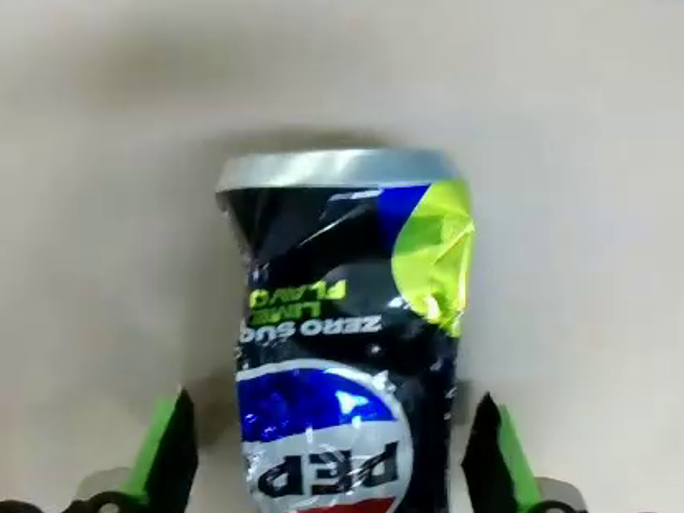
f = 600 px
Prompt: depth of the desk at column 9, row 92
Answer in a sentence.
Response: The desk at column 9, row 92 lies at roughly 13.8 cm from the camera.

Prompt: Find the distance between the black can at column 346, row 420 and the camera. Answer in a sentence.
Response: The depth at the black can at column 346, row 420 is 10.9 cm.

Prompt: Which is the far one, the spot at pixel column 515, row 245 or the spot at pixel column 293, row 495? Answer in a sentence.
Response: For the spot at pixel column 515, row 245 versus the spot at pixel column 293, row 495, the deeper object is the spot at pixel column 515, row 245.

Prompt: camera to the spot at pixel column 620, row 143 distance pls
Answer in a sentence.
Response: The spot at pixel column 620, row 143 has a depth from the camera of 14.3 cm.

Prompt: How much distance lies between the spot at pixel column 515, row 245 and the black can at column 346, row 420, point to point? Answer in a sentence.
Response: The estimated distance from the black can at column 346, row 420 to the spot at pixel column 515, row 245 is 6.0 cm.

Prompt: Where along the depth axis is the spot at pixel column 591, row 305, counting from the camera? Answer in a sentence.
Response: From where the picture was taken, the spot at pixel column 591, row 305 is about 14.3 cm away.

